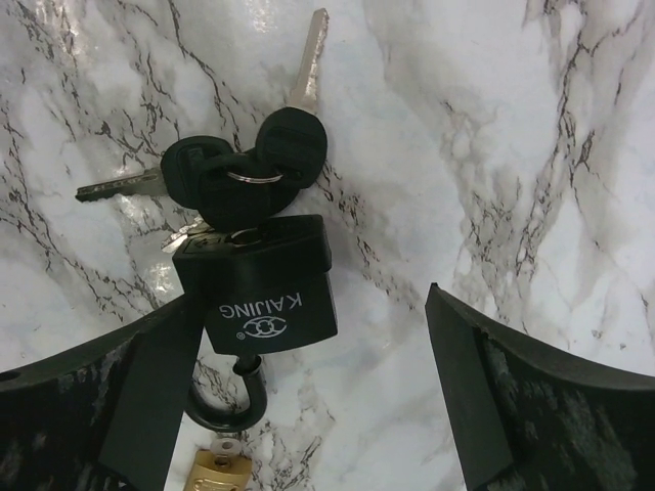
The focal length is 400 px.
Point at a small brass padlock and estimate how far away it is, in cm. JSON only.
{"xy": [215, 473], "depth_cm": 20.0}
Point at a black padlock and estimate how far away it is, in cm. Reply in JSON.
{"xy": [260, 278], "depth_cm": 14.6}
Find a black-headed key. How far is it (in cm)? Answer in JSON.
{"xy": [292, 138], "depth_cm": 14.5}
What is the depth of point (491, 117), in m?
0.165
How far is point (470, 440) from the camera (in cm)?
10.5
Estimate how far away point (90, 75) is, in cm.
13.9
